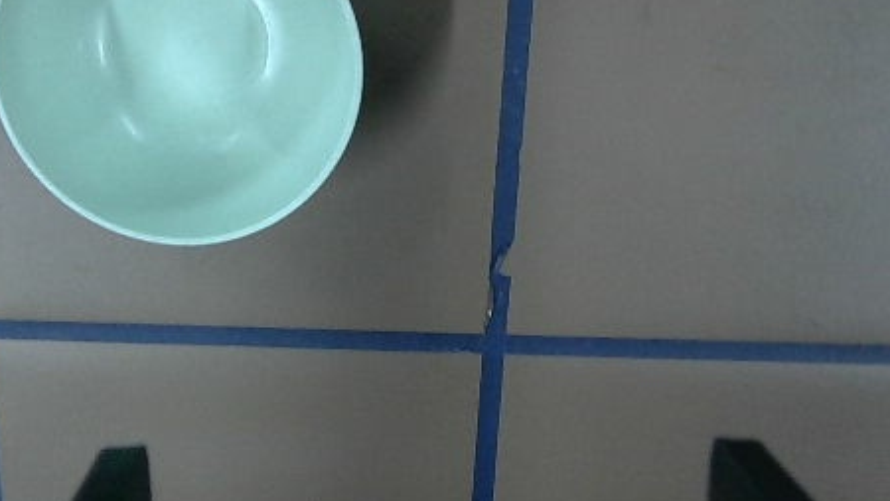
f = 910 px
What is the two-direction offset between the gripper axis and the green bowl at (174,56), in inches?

Move 3.5 in to the left and 2.8 in up.

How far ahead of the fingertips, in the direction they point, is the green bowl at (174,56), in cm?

22.7 cm.

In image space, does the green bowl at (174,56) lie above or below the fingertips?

The green bowl at (174,56) appears above the fingertips in the picture.

